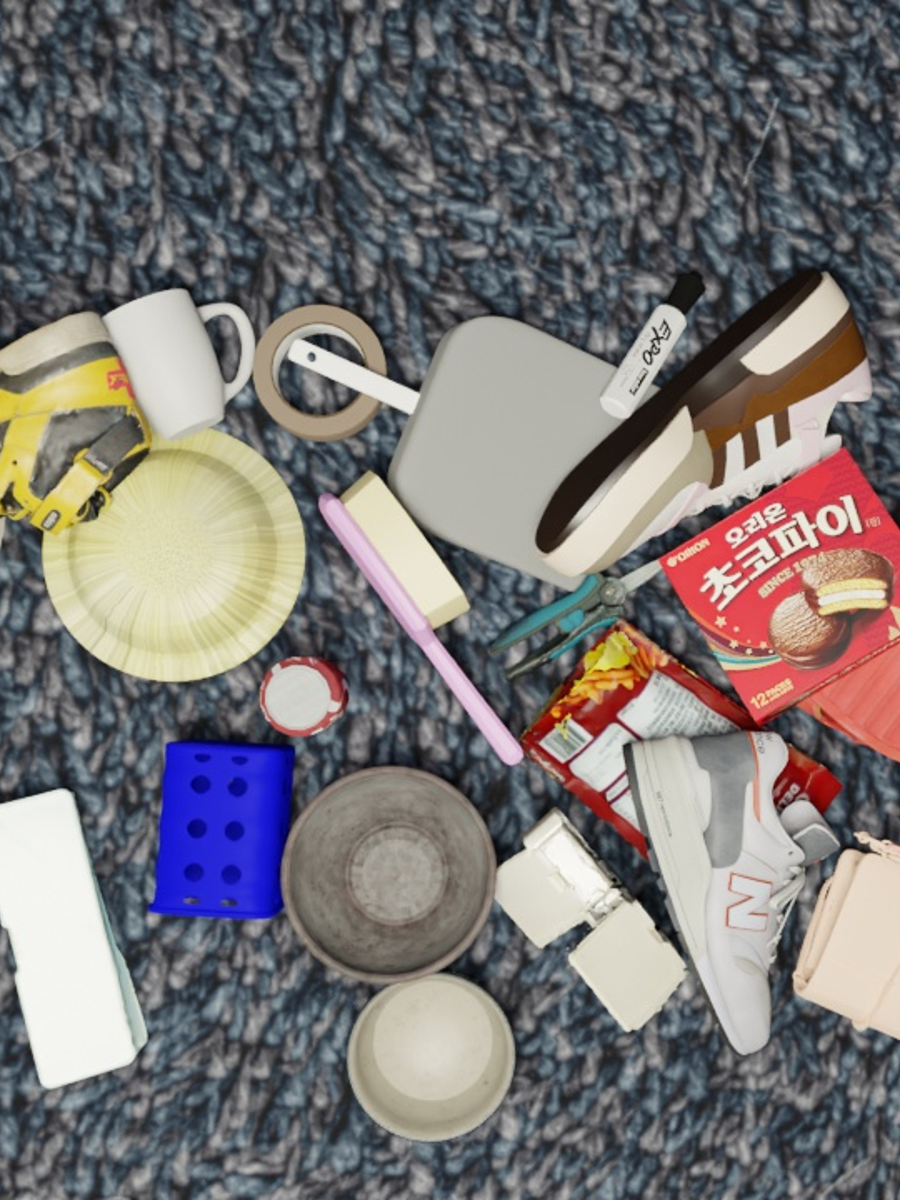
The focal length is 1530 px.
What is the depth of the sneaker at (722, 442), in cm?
107.9
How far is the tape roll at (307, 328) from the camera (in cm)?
109.5
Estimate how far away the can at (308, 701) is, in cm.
105.4
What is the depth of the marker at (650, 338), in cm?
110.5
